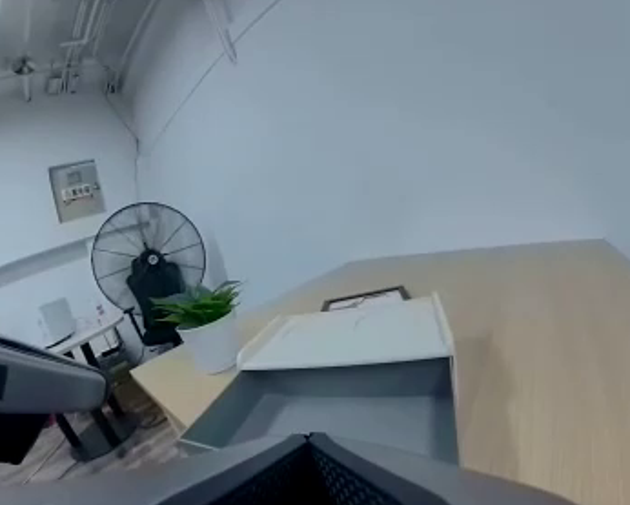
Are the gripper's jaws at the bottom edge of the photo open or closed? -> The gripper appears to be closed, as its tips meet at the bottom centre of the view.
I wonder if pixel column 248, row 287 is further away from the camera than the drawer at column 348, row 412. Reply YES or NO. -> YES
Can you tell how far pixel column 263, row 124 is from the camera? -> ~5 ft
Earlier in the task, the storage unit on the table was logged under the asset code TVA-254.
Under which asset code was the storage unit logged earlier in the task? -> The storage unit was logged under the asset code TVA-254.
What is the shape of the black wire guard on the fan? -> The guard of the fan is round.
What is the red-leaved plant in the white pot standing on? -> The plant in the white pot has green leaves rather than red ones, and it stands on the light wooden tabletop.
